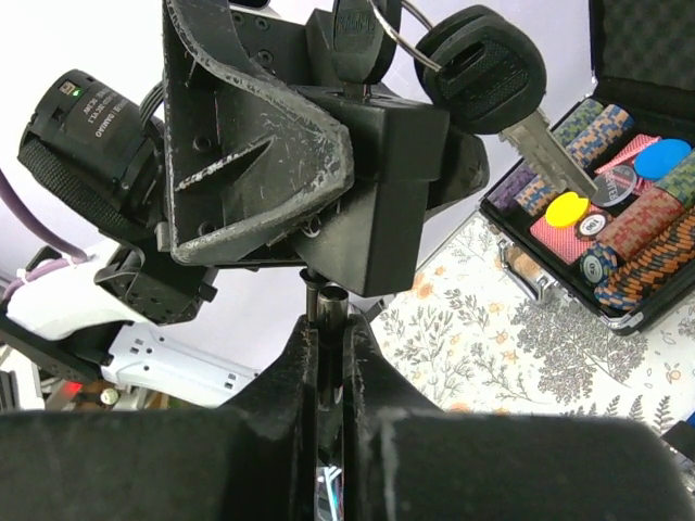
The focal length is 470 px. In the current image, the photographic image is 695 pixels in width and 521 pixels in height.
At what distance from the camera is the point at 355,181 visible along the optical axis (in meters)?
0.11

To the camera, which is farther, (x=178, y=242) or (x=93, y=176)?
(x=93, y=176)

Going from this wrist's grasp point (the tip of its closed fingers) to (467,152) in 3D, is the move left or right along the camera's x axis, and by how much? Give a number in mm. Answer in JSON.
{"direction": "right", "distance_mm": 34}

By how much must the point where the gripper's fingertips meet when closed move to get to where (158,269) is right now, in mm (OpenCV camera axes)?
(-108, -15, 126)

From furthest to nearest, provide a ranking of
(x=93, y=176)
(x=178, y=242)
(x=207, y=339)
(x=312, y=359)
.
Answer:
(x=207, y=339)
(x=93, y=176)
(x=178, y=242)
(x=312, y=359)

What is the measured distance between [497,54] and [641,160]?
49.9cm

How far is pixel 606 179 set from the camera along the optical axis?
0.53 metres

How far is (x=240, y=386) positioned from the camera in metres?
0.49

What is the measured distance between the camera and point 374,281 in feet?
0.38

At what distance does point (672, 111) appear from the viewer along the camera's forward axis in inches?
19.58

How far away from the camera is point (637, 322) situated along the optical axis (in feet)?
1.34

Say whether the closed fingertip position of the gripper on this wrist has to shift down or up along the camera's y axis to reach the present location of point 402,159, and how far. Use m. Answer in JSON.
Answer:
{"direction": "up", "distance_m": 0.042}

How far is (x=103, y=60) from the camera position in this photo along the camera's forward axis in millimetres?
603

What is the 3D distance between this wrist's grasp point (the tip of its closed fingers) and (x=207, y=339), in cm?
73.5

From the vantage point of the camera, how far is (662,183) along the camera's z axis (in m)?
0.44

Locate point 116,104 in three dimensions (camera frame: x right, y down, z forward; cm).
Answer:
(-11.4, -7.7, 22.7)

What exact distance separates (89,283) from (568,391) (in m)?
0.43

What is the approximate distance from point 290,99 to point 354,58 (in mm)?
18

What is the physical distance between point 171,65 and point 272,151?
0.06 meters

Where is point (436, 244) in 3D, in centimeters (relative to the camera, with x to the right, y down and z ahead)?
(14.3, -2.6, 76.7)

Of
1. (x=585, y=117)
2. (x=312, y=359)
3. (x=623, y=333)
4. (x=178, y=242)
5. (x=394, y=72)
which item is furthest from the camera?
(x=394, y=72)

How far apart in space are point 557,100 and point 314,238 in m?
0.75

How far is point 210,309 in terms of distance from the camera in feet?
2.64

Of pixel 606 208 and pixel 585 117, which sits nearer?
pixel 606 208

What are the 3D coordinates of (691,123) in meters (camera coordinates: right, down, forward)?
(0.341, -0.137, 0.473)

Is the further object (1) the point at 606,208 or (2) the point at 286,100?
(1) the point at 606,208

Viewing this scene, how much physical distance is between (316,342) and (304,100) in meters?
0.06
